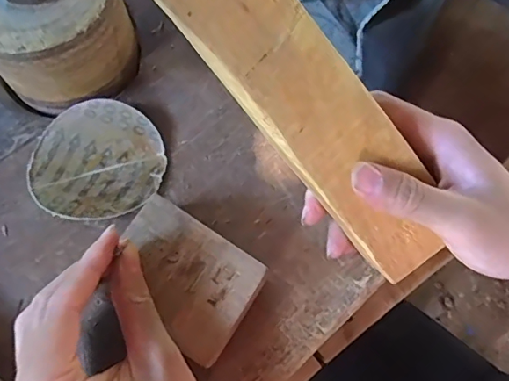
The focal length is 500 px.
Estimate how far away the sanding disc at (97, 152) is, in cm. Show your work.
Opposite edges: (28, 164), (167, 163)
Actual size ≈ 9.6 cm
Size in the image = √((167 - 28)² + (164 - 163)²) = 139 px
Distance from the camera = focal length · actual size / size in the image = 500 · 9.6 / 139 = 34.5 cm
